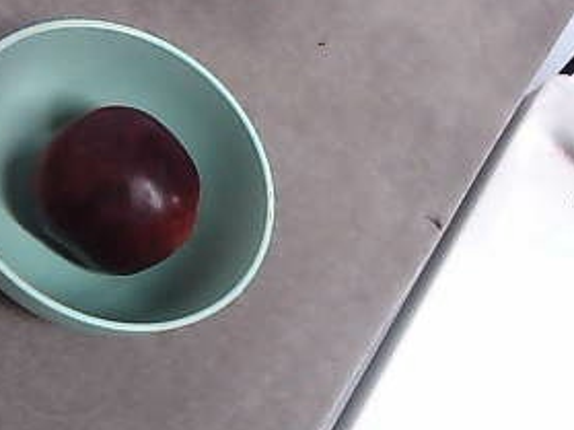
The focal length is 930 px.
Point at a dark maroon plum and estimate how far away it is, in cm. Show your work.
Pixel: (116, 175)
Endpoints: (60, 133), (176, 249)
Size in the image = √((176 - 60)² + (249 - 133)²) = 164 px
Real size ≈ 5.9 cm
Distance = focal length · real size / size in the image = 930 · 5.9 / 164 = 33.5 cm
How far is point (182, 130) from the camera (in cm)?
38.9
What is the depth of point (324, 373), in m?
0.42
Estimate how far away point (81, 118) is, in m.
0.35
